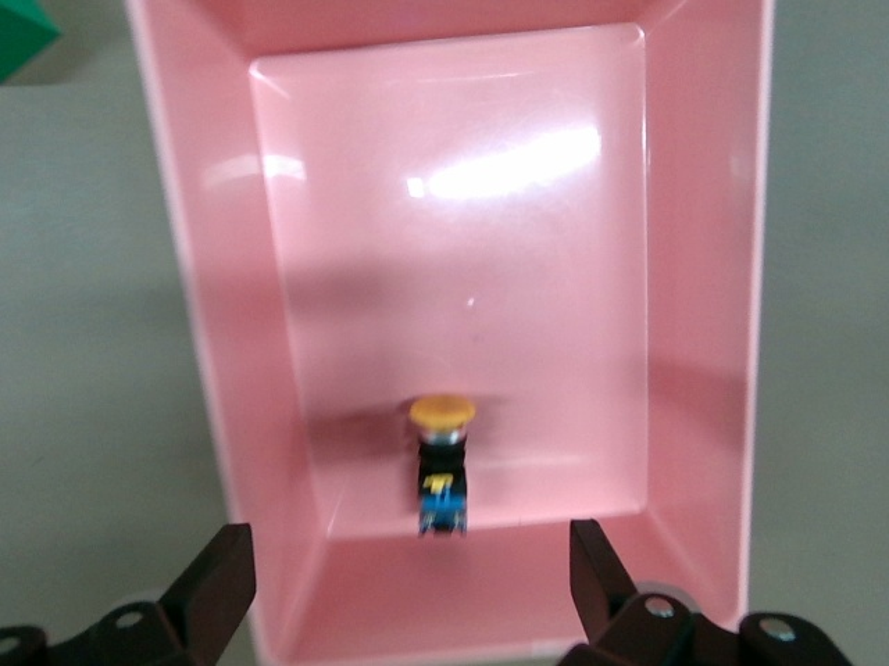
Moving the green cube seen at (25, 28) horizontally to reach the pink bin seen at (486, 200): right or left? right
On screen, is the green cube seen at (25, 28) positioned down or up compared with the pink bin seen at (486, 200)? up
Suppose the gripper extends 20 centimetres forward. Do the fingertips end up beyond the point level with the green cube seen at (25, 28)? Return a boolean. True
